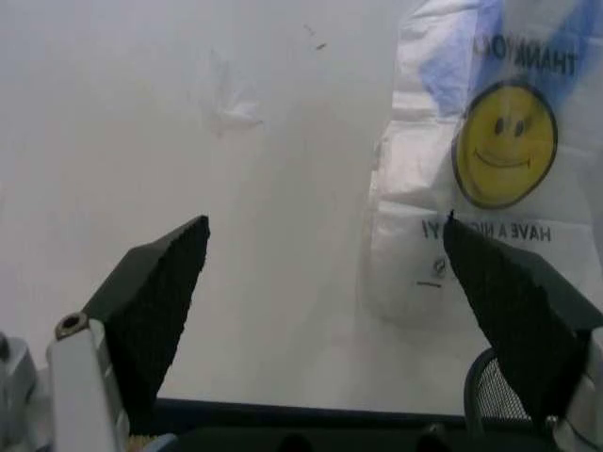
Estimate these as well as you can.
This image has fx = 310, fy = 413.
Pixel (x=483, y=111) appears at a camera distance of 357 millimetres.
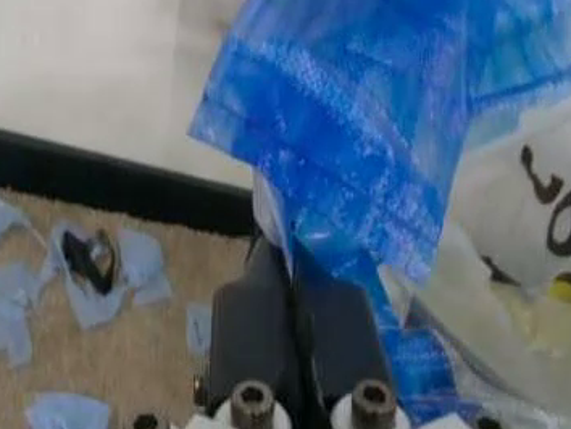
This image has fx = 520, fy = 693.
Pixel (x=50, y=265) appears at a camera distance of 462 millimetres.
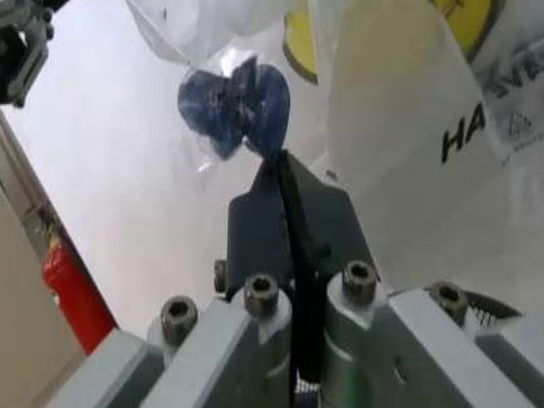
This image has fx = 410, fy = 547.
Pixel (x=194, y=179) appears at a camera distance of 623 millimetres.
